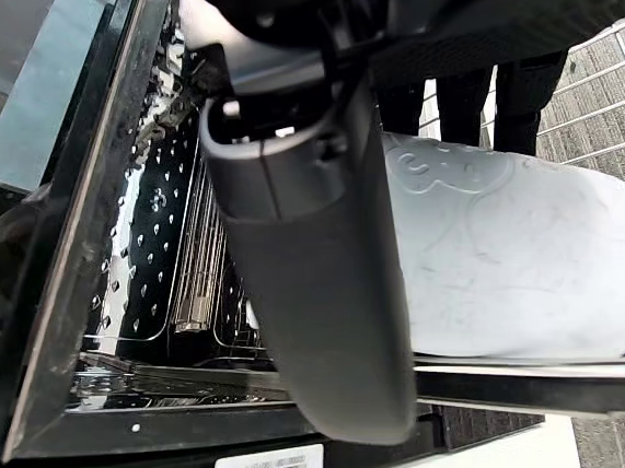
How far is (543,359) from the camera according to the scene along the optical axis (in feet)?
0.284

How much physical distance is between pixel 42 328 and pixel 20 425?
0.032 metres

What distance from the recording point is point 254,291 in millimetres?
57

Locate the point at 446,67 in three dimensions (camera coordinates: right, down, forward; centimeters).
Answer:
(2.5, -3.1, 6.2)

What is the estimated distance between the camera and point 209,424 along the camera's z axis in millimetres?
155

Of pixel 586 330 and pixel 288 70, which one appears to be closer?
pixel 288 70

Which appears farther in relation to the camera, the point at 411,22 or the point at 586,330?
the point at 586,330

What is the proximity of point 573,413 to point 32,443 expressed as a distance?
16.9 centimetres

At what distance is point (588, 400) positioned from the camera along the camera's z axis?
3.62 inches

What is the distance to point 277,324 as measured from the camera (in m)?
0.059

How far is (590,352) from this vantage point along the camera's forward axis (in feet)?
0.274

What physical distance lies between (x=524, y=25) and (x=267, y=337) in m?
0.067

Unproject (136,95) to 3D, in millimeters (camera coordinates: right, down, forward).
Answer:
(-97, -77, 180)

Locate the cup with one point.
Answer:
[517, 247]

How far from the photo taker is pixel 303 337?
0.060 meters

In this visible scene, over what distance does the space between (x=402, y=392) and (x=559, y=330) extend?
44 mm

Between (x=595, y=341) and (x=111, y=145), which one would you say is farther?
(x=111, y=145)

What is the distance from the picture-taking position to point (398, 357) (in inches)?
2.53
